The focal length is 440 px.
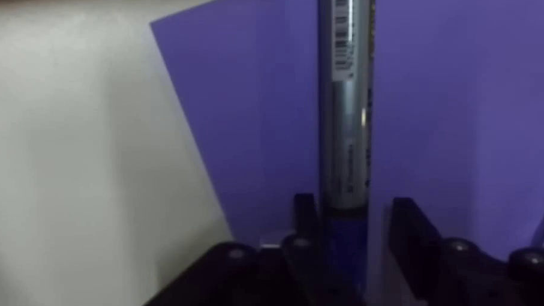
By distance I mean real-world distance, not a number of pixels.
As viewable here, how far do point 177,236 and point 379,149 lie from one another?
86 millimetres

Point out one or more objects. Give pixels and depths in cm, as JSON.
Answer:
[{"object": "marker", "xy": [348, 107], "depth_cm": 16.1}]

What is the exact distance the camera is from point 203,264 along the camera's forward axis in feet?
0.37

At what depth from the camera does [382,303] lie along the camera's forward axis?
188 mm

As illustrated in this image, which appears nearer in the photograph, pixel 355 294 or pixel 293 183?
pixel 355 294

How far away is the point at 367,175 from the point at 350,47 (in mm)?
48

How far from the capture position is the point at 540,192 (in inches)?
7.96

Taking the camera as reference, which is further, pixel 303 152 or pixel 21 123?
pixel 303 152

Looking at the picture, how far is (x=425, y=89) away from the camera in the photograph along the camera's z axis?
0.588 ft

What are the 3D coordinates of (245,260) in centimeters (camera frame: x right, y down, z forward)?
(-0.7, 2.8, 11.5)

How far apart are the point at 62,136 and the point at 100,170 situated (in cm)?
1.6

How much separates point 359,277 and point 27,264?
0.404 feet

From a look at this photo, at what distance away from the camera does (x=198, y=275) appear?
0.354ft

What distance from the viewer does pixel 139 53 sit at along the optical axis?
0.15m

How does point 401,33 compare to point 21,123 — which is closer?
point 21,123

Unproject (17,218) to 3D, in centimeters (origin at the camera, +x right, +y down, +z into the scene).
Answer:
(-8.5, 2.2, 14.7)

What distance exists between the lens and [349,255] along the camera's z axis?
0.565 feet

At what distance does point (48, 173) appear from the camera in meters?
0.15
